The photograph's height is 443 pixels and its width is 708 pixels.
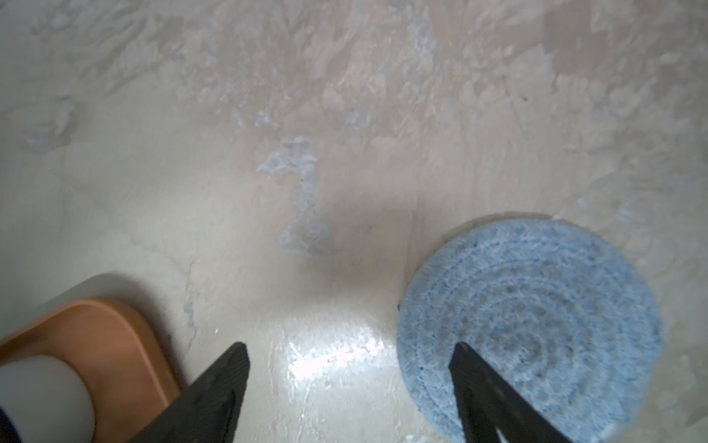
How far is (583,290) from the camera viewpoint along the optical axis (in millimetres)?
110

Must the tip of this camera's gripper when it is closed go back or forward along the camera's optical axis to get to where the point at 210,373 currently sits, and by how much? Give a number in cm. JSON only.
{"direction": "back", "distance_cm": 1.8}

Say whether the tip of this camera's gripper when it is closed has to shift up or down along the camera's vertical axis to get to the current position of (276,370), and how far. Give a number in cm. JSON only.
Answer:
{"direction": "down", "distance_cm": 2.7}

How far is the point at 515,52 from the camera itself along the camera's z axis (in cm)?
10.8

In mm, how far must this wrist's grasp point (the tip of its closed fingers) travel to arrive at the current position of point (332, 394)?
53

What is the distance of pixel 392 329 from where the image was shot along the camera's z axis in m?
0.125

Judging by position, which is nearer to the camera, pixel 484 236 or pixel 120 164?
pixel 484 236

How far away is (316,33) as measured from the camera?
4.72 inches

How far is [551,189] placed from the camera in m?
0.110

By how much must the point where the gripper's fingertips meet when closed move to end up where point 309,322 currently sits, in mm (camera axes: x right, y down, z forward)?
(-20, 1, 37)

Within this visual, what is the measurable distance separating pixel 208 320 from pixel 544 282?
0.561ft

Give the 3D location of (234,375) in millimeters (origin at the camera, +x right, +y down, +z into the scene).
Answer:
(-39, 50, 85)

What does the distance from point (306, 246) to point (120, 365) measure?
13.3 centimetres

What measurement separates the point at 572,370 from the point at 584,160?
8.8 cm

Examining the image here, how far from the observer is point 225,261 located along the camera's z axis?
136mm

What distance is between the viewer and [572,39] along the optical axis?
105mm

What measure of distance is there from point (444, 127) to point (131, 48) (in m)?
0.170

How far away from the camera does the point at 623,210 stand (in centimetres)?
10.7

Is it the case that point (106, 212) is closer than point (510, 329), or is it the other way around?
point (510, 329)

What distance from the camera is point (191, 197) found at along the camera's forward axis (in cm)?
13.6

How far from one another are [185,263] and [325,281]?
81mm

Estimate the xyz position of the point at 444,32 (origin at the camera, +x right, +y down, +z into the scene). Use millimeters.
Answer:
(42, -78, 112)

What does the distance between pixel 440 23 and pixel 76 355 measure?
10.39 inches

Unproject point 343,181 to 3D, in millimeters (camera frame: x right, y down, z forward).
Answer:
(-3, -17, 123)

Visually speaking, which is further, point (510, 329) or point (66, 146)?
point (66, 146)
